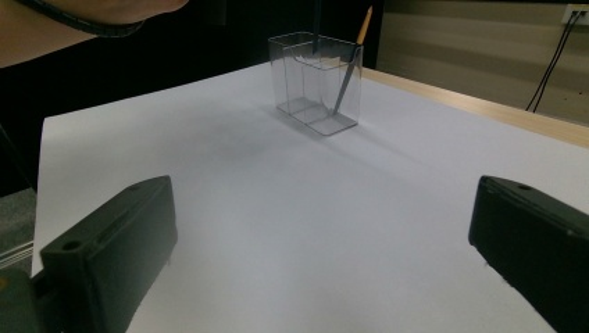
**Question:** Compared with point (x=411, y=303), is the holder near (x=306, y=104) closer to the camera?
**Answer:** No

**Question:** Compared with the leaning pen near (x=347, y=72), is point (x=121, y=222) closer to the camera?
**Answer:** Yes

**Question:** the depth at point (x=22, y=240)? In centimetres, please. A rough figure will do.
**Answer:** Maybe 120 cm.

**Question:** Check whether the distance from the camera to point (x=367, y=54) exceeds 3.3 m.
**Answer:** No

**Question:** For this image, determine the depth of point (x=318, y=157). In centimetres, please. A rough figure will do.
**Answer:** Its depth is about 34 cm.

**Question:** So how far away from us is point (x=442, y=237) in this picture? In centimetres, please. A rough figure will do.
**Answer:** Estimated at 23 cm.

